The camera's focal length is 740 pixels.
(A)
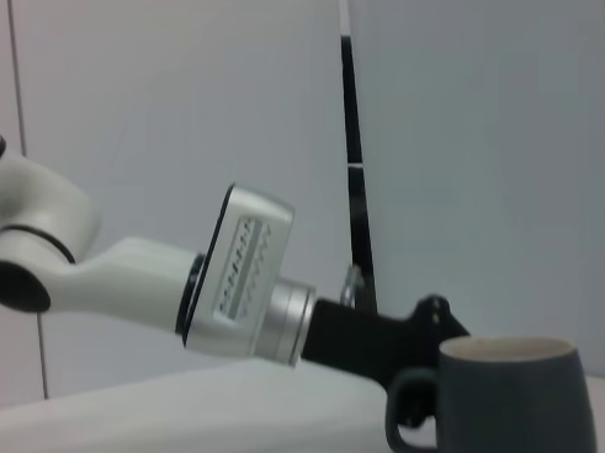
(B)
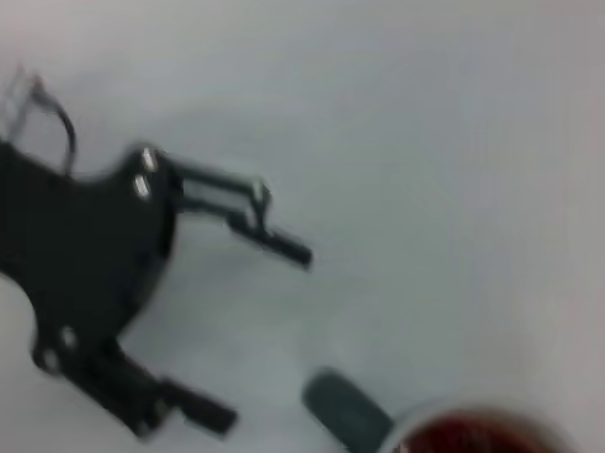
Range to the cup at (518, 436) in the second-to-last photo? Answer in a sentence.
The distance between the lens and the cup at (518, 436) in the second-to-last photo is 15.9 inches.
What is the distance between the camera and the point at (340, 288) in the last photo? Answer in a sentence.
Along the camera's viewing axis, the point at (340, 288) in the last photo is 13.8 inches out.
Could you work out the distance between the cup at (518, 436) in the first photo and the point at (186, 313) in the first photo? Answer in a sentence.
In the real scene, the cup at (518, 436) in the first photo and the point at (186, 313) in the first photo are separated by 8.2 inches, point to point.
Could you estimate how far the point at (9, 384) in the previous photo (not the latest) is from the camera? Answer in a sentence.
The distance from the camera to the point at (9, 384) in the previous photo (not the latest) is 30.5 inches.
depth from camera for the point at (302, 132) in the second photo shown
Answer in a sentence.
The camera is separated from the point at (302, 132) in the second photo shown by 15.0 inches.
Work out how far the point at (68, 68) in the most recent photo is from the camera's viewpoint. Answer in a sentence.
Measured from the camera, the point at (68, 68) in the most recent photo is 15.7 inches away.
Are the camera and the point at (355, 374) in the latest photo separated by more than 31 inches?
no
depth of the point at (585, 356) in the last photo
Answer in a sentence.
From where the picture was taken, the point at (585, 356) in the last photo is about 13.2 inches away.
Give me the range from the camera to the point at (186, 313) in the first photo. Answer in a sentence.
The depth at the point at (186, 313) in the first photo is 18.5 inches.
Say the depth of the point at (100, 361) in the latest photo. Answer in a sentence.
Looking through the camera, the point at (100, 361) in the latest photo is about 10.3 inches away.
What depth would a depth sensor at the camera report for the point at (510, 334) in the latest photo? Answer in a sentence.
The distance from the camera to the point at (510, 334) in the latest photo is 13.4 inches.
